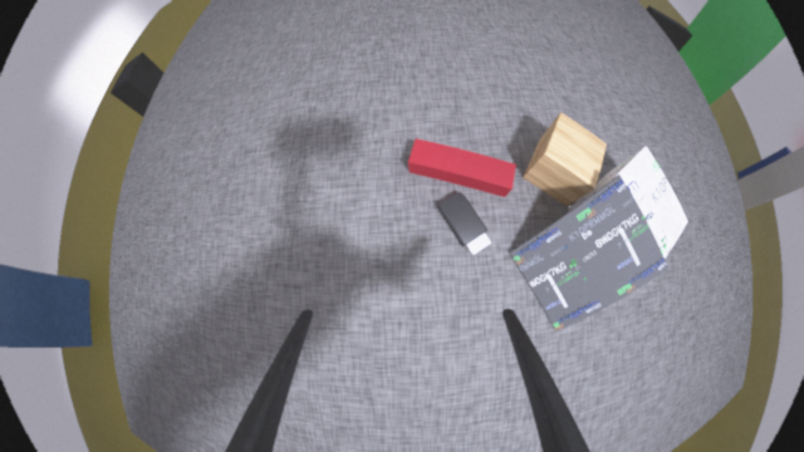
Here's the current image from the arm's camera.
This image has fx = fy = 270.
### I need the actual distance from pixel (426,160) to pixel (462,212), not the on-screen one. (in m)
0.054 metres

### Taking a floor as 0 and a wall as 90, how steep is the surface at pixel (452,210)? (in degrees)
1°

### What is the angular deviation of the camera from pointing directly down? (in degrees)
13°

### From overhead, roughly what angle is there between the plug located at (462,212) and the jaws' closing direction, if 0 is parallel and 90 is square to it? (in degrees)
59°

